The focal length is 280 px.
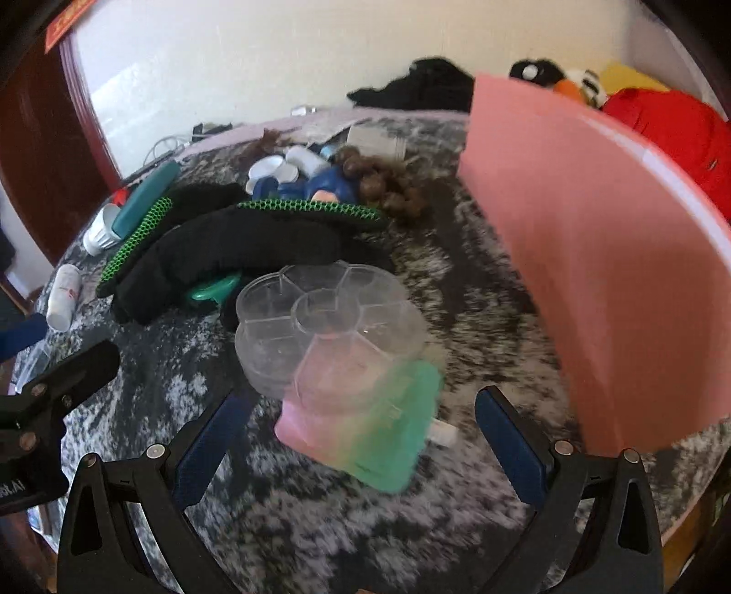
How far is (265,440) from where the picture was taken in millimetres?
138

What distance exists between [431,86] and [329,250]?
567 millimetres

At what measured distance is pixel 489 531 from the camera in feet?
0.328

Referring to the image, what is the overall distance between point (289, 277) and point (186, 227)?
88mm

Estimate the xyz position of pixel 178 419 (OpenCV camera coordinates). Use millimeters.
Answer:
(-116, 69, 144)

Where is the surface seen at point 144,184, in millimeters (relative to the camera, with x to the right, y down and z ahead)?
(-303, -178, 281)

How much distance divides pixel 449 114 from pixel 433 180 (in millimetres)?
315

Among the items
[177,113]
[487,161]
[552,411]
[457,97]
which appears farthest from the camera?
[177,113]

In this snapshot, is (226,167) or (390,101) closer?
(226,167)

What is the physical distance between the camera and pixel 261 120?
1.897ft

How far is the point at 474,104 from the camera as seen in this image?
0.204 metres

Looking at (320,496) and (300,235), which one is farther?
(300,235)

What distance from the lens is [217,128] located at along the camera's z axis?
0.553 meters

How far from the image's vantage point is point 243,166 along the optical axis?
34.0 centimetres

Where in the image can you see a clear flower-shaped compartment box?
(328, 320)

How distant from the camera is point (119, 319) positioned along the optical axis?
16.7cm

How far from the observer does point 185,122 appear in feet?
1.760

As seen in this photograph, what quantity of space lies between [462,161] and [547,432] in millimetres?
271

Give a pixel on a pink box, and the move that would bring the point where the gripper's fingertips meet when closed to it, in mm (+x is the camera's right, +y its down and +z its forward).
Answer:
(594,256), offset (130, -67, -14)
